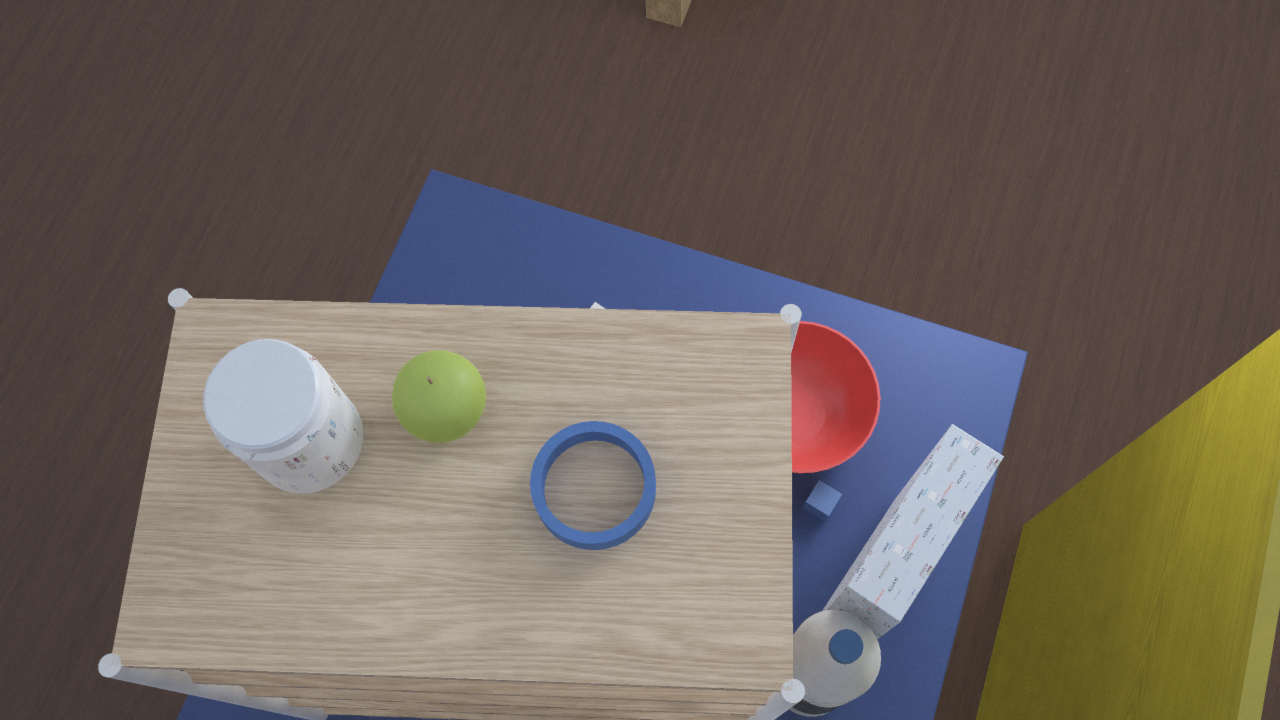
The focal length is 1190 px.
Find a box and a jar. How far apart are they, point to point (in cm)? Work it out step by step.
Box: at (915, 532), depth ≈ 111.9 cm
Jar: at (283, 416), depth ≈ 79.6 cm
Gap across the image ≈ 51.4 cm
Depth gap = 111.9 − 79.6 = 32.3 cm
Straight-line distance = √(gap across the image² + depth gap²) = √(51.4² + 32.3²) = 60.7 cm
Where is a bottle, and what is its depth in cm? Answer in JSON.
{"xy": [833, 661], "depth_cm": 110.6}
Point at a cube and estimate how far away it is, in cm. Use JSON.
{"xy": [822, 500], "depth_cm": 142.0}
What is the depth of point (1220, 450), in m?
1.338
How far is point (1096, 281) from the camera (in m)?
2.369
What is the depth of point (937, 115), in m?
2.508
